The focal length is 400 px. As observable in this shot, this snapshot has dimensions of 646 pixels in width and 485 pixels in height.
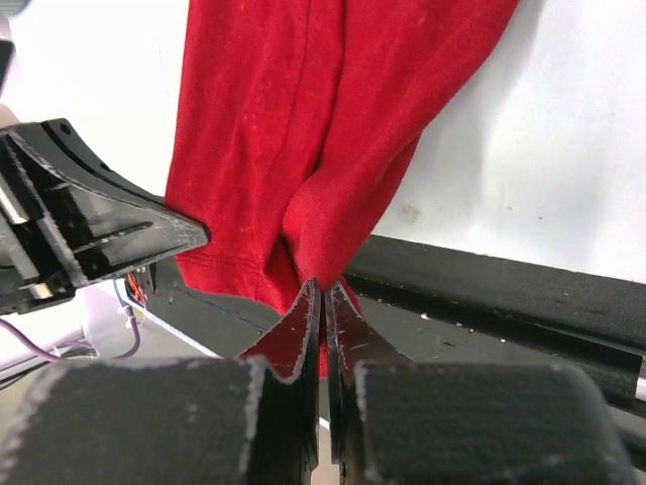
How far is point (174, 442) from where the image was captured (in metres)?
0.030

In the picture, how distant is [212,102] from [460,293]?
0.197m

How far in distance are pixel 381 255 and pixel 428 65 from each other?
11.6 centimetres

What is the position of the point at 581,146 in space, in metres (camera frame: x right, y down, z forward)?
(0.111, -0.041, 0.164)

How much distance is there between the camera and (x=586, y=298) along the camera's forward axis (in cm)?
18.0

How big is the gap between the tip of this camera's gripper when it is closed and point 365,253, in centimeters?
11.6

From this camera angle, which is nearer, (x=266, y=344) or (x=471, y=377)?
(x=471, y=377)

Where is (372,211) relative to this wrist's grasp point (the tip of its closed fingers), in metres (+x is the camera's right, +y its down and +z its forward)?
(0.028, -0.033, 0.052)

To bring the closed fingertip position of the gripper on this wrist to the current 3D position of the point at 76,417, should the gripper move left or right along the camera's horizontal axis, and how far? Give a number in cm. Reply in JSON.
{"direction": "left", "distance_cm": 1.8}

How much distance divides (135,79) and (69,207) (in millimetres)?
203

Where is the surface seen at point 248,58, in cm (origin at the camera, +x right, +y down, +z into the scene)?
(-4.4, -11.3, 24.0)

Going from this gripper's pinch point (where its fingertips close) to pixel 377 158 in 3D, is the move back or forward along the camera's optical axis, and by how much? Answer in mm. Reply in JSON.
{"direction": "forward", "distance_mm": 41}

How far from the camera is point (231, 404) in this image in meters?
0.032

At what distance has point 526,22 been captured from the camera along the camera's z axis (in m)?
0.164

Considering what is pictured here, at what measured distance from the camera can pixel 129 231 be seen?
0.846 ft

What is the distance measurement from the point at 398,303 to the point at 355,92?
0.128 m

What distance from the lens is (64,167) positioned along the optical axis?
0.237m

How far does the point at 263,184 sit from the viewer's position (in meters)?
0.246

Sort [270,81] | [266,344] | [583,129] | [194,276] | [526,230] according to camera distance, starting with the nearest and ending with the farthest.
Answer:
[266,344], [583,129], [526,230], [270,81], [194,276]

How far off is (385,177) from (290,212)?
6.0cm

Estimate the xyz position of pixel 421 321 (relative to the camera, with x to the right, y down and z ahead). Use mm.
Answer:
(61, 48, 238)

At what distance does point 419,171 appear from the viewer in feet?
0.713

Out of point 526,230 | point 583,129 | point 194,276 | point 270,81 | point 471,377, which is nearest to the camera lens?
point 471,377

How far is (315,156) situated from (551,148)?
11.8 cm

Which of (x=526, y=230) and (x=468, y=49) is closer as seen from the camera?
(x=468, y=49)

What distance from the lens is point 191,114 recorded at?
0.264m

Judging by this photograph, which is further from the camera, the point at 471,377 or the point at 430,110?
the point at 430,110
